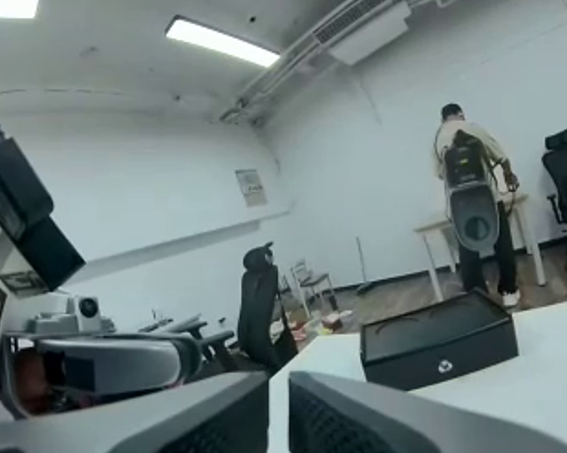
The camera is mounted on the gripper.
### distance camera the spot at pixel (255, 242)
3.70 meters.

### Estimate the real-world distance between the spot at pixel (333, 174) and the spot at pixel (52, 190).
3.28 meters.

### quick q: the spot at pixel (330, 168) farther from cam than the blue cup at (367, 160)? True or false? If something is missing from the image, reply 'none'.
none

### From this vantage point, how far off is the black box at (436, 342)? If something is missing from the image, reply 'none'.
0.37 meters.

